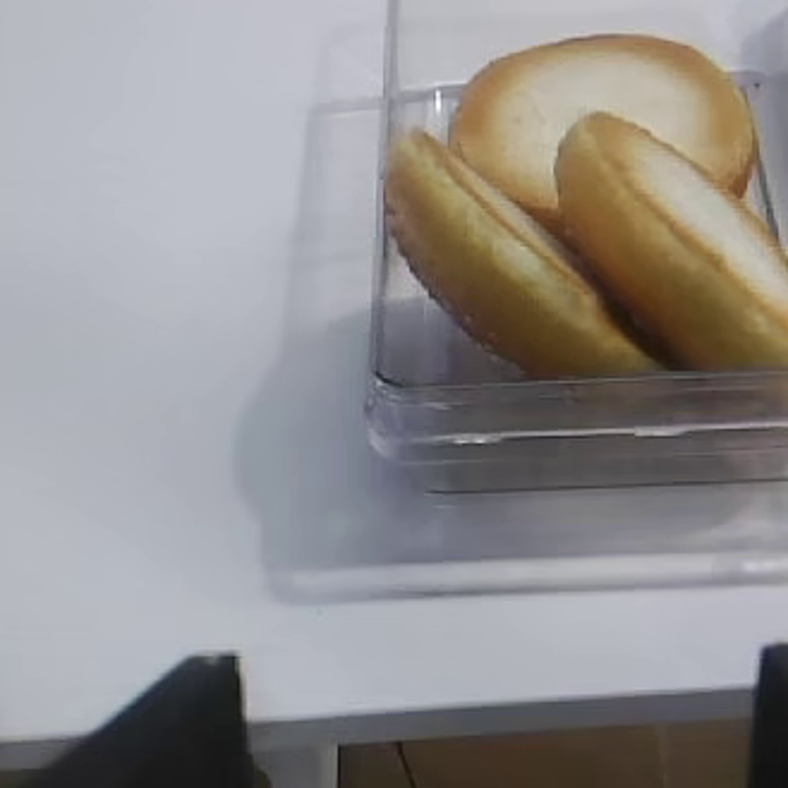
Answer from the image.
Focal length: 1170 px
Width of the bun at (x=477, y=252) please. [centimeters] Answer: Probably around 2.9 cm.
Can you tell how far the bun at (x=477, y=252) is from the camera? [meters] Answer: It's about 0.260 m away.
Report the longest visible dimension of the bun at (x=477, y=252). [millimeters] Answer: About 72 mm.
